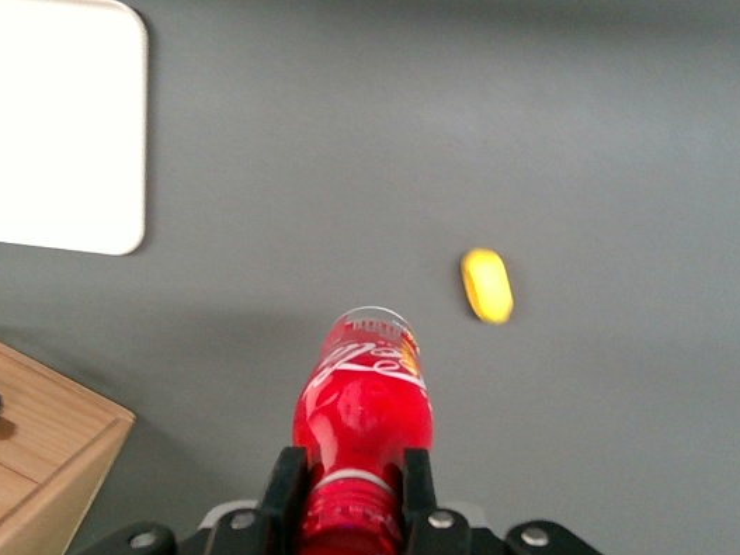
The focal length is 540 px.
What's the depth of the surface at (340, 446) in this frame?
[1] 8.3 centimeters
[2] 15.7 centimeters
[3] 4.4 centimeters
2
What's the depth of the surface at (507, 77) in this frame?
[1] 57.9 centimeters
[2] 115.2 centimeters
1
What's the depth of the surface at (472, 486) in this frame?
[1] 27.4 centimeters
[2] 68.0 centimeters
[3] 17.4 centimeters
[4] 43.2 centimeters
2
What's the depth of the surface at (708, 412) in this frame?
[1] 65.2 centimeters
[2] 115.0 centimeters
[3] 203.1 centimeters
1
What's the depth of the surface at (414, 514) in this frame?
[1] 22.1 centimeters
[2] 11.2 centimeters
[3] 5.6 centimeters
[4] 2.8 centimeters
2
What's the depth of the surface at (277, 40) in this frame?
[1] 26.8 centimeters
[2] 57.7 centimeters
[3] 267.8 centimeters
[4] 124.3 centimeters
2
